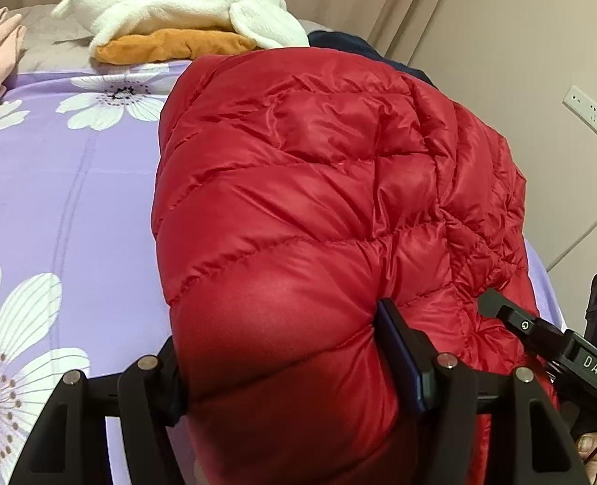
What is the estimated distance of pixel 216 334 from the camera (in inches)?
3.07

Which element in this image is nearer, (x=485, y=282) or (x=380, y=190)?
(x=380, y=190)

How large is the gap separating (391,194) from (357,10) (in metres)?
1.42

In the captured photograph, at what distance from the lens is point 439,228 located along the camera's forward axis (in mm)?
123

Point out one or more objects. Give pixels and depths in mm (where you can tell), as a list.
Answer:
- white fluffy blanket [180,6]: 343 mm
- bed sheet [46,209]
- bunched red jacket [322,190]: 102 mm

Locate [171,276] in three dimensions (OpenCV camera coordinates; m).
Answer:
(-0.044, 0.012, 0.092)

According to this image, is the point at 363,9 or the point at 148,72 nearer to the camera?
the point at 148,72

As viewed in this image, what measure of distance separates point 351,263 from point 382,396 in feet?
0.15

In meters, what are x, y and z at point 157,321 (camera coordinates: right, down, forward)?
(-0.109, 0.061, 0.194)

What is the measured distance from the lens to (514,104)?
0.78 meters

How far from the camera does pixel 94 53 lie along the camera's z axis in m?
0.31

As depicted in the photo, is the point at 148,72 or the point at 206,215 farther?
the point at 148,72

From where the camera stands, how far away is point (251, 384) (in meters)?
0.08

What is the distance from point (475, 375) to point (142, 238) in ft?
0.87

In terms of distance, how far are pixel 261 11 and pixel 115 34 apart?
0.966 feet

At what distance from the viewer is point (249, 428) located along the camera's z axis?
7.2cm

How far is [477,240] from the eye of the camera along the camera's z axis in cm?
13.2

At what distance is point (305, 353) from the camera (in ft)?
0.26
